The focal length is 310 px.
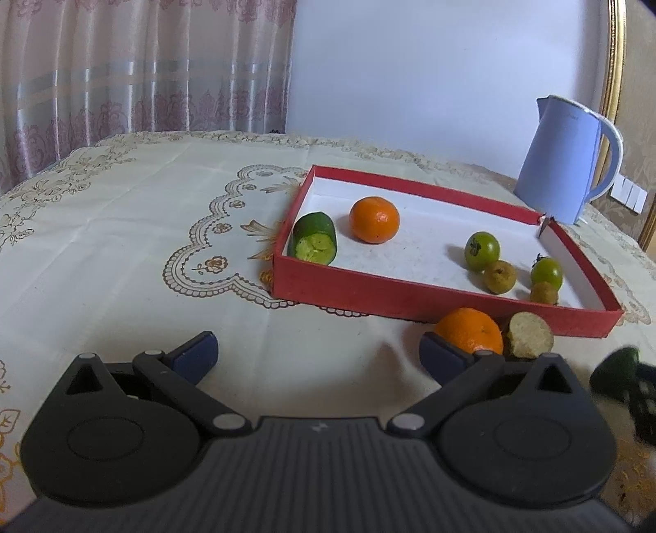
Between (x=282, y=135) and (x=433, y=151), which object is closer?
(x=282, y=135)

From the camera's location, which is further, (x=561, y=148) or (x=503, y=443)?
(x=561, y=148)

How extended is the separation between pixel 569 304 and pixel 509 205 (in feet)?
0.494

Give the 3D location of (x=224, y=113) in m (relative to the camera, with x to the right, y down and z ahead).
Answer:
(-0.357, -0.550, 1.017)

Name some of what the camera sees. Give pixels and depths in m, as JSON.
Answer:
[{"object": "blue kettle", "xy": [568, 154], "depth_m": 0.393}, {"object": "cream embroidered cloth", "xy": [123, 230], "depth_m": 0.242}]

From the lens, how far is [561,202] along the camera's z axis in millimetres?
431

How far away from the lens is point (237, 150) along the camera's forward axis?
18.53 inches

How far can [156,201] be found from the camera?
29.5cm

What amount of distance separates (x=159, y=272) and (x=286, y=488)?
7.87 inches

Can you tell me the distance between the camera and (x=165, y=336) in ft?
0.519

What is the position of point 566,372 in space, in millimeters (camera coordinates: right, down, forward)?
(75, 34, 66)

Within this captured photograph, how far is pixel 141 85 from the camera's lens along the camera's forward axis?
2.180 feet

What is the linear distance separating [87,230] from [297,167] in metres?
0.290

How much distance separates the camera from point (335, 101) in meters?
1.137

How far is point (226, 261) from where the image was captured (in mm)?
225

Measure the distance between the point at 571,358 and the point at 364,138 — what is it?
115.0cm

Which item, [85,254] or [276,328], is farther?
[85,254]

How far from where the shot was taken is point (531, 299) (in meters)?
0.215
